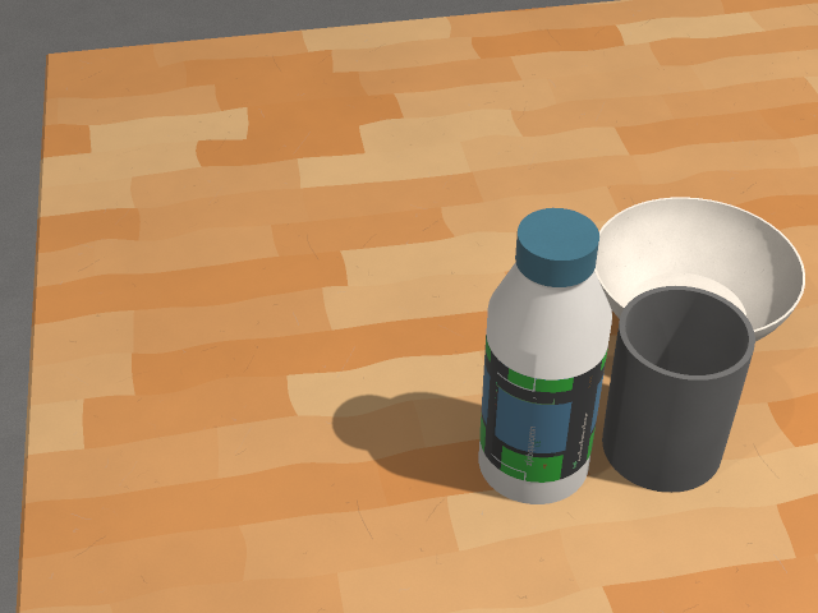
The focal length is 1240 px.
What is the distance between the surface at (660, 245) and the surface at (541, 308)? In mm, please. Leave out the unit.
181

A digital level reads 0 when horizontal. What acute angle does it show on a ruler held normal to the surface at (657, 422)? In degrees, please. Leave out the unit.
1

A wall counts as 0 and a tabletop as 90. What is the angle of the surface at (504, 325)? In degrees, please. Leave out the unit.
23

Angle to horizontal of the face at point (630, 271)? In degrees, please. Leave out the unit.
49

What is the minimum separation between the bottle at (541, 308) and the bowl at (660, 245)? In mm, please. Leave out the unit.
44

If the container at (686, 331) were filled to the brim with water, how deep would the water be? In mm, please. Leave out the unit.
68

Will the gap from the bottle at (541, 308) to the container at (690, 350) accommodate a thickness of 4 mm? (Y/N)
Y.

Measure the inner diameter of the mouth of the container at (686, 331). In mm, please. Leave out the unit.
49

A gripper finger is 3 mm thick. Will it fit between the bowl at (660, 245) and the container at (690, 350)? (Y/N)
Y.

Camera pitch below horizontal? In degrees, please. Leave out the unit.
44

